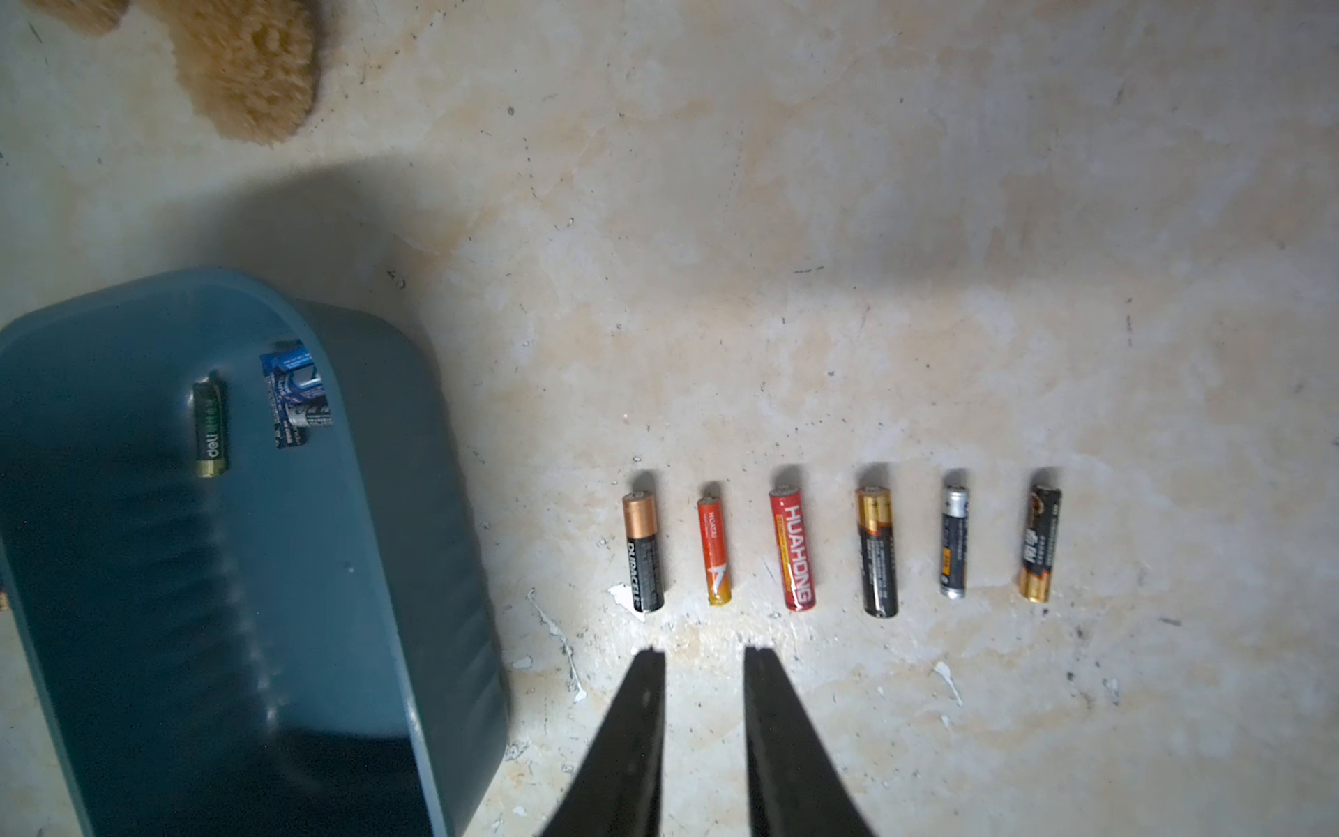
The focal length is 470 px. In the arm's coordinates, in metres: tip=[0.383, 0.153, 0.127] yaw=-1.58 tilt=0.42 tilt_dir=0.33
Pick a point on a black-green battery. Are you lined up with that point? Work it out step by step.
Black-green battery: at (206, 396)
Where the gripper would land: (732, 514)
Gap right in the picture ≈ -0.253 m
Gap up in the picture ≈ 0.046 m
Picture right, in the arm's axes = (cos(yaw), sin(yaw)) = (cos(-1.58), sin(-1.58)) = (-0.009, -1.000)
Picture up, in the arm's axes = (-sin(yaw), cos(yaw)) = (1.000, -0.009)
Move = gap right · picture right + gap up · picture up = -0.253 · (-0.009, -1.000) + 0.046 · (1.000, -0.009) = (0.048, 0.253) m
Target = tip + move = (0.383, 0.153) + (0.048, 0.253) = (0.431, 0.406) m
Length of the move = √(0.048² + 0.253²) = 0.258 m
Lined up (within 0.02 m)? 0.258 ≥ 0.02, so no
